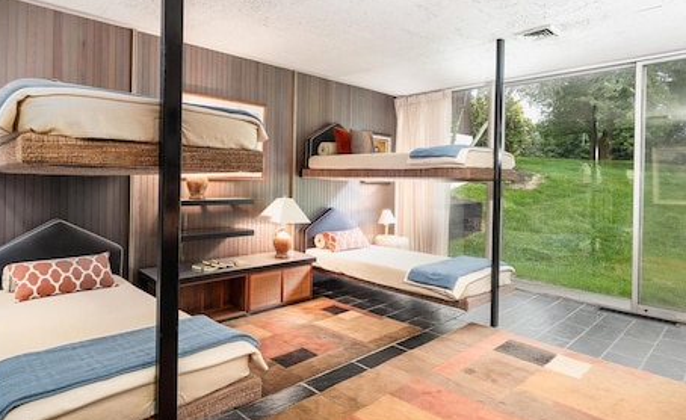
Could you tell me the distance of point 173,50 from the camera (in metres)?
1.71

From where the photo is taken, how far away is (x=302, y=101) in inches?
213

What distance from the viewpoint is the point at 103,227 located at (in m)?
3.70

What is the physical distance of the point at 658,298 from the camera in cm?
458

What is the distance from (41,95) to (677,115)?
5391 millimetres

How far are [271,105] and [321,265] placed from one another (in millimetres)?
2013

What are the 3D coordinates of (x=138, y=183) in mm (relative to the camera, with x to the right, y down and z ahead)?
(-1927, -247, 3901)

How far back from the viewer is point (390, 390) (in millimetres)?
2763

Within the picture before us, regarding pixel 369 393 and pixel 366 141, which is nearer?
pixel 369 393

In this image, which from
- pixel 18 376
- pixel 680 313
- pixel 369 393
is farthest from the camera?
pixel 680 313

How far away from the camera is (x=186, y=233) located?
422 cm

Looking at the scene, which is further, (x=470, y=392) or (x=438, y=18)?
(x=438, y=18)

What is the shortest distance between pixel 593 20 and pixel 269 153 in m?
3.39

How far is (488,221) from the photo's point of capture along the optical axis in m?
5.82

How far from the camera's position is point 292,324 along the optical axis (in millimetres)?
3975

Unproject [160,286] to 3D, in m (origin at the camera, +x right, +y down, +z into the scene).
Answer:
(-0.76, 0.32, 1.72)

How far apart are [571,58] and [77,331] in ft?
16.9

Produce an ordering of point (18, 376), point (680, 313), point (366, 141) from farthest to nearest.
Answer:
point (366, 141) → point (680, 313) → point (18, 376)

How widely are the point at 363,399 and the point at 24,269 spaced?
259cm

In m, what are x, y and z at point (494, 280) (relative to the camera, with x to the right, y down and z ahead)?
(1.45, 0.68, 4.14)

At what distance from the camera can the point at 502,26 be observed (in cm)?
382

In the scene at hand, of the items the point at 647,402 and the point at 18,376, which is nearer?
the point at 18,376

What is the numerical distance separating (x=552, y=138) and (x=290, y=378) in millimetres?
4282
